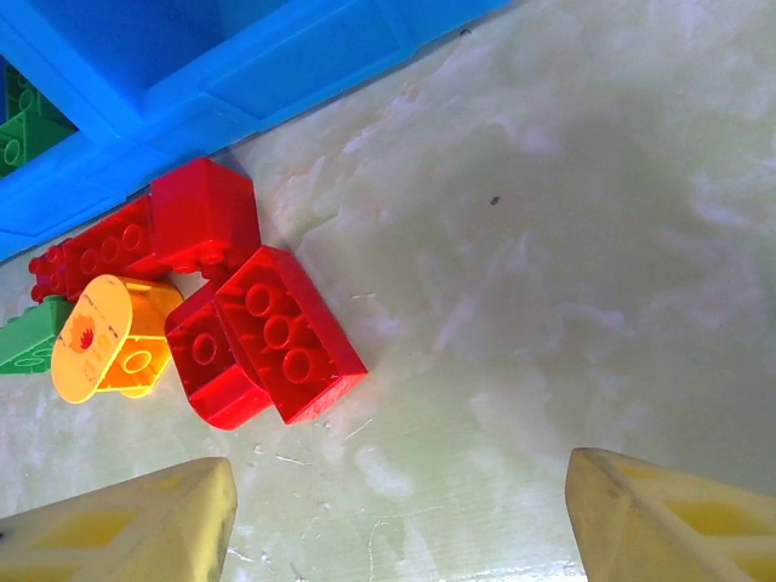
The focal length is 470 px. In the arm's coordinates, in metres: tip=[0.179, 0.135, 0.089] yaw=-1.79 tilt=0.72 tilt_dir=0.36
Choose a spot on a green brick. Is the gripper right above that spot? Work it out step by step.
Green brick: pixel (28, 336)
Going straight down, the gripper lands at: (500, 424)
Error right in the picture ≈ -0.223 m
Error up in the picture ≈ 0.039 m
Picture right, in the arm's axes = (cos(yaw), sin(yaw)) = (cos(-1.79), sin(-1.79)) = (-0.217, -0.976)
Picture up, in the arm's axes = (-sin(yaw), cos(yaw)) = (0.976, -0.217)
Move = error right × picture right + error up × picture up = -0.223 × (-0.217, -0.976) + 0.039 × (0.976, -0.217) = (0.086, 0.209) m
Goal = tip + move = (0.179, 0.135) + (0.086, 0.209) = (0.265, 0.344) m
Length of the move = √(0.086² + 0.209²) = 0.226 m
Lined up (within 0.02 m)? 0.226 ≥ 0.02, so no
